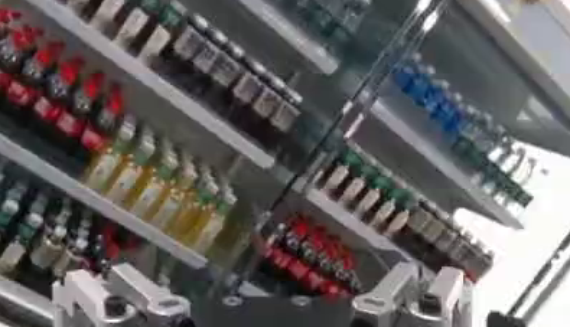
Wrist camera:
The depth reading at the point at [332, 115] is 1.4 m.
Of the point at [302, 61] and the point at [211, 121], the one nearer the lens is the point at [211, 121].
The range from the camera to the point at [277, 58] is 1.6 m.
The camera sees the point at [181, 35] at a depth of 1.3 m.
